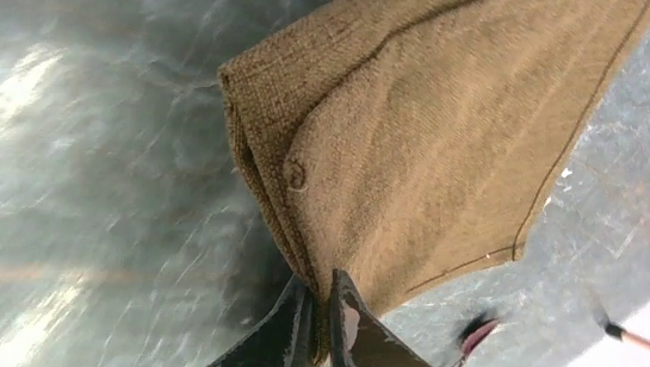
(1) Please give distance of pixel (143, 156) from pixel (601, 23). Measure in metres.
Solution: roughly 0.193 m
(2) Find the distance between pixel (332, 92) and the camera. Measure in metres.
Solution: I'd estimate 0.150 m.
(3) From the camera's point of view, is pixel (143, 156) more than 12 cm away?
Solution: yes
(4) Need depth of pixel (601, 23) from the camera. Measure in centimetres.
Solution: I'd say 22.0 cm.
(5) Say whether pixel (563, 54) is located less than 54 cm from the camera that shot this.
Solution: yes
